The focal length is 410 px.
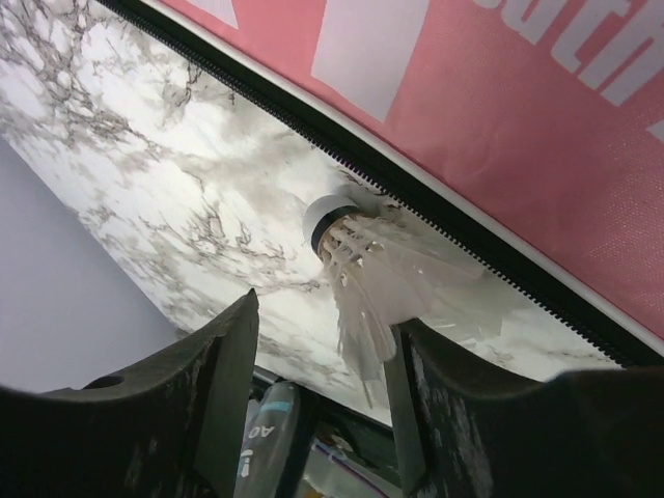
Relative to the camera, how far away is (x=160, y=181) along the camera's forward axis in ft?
0.94

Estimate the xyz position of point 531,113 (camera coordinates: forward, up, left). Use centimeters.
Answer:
(8.5, 2.9, -4.2)

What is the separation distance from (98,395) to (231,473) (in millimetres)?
60

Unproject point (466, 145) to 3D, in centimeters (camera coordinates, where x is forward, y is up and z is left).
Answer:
(10.1, 2.6, -3.3)

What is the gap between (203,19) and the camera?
132 mm

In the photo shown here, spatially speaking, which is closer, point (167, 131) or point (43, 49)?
point (167, 131)

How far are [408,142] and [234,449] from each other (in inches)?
3.79

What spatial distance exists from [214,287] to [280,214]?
190 millimetres

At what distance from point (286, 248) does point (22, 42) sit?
229 millimetres

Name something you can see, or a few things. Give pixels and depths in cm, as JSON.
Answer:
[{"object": "white shuttlecock", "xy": [363, 269], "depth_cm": 13.7}]

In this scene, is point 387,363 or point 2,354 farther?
point 2,354

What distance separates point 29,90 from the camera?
1.059 feet

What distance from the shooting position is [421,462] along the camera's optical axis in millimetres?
79

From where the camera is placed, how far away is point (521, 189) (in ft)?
0.32

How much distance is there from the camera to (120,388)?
0.228 feet

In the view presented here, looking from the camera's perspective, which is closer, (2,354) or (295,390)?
(295,390)

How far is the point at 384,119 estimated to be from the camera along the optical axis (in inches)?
4.40

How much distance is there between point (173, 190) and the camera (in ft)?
0.93
